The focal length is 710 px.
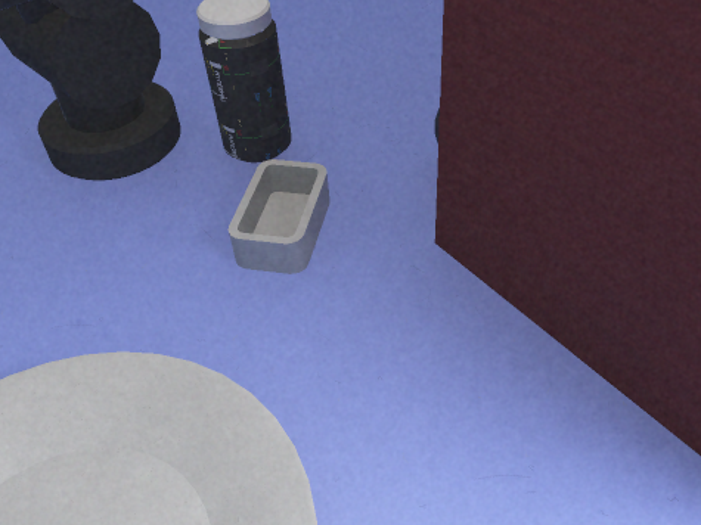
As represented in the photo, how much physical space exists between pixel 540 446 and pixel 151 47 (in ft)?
1.385

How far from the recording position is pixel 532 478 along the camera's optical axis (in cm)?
40.6

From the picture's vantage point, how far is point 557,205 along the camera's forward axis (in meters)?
0.408

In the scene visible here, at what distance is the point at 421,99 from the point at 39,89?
1.267ft

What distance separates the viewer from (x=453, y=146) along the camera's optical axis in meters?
0.463

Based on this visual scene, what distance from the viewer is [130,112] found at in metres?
0.612

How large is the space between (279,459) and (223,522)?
4.4 centimetres

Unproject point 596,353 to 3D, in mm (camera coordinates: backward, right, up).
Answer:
(-443, 154, -57)

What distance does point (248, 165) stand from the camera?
2.042ft

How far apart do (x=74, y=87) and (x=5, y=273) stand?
0.150 metres

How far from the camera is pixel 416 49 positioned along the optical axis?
2.449ft

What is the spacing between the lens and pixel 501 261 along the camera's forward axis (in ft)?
1.580

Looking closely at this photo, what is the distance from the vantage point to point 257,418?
0.420 metres

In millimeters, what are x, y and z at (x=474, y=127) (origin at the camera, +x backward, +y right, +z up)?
(-436, 76, 83)

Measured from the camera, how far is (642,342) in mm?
403

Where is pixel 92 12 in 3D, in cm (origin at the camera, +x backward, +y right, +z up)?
(-51.0, -18.3, 17.8)
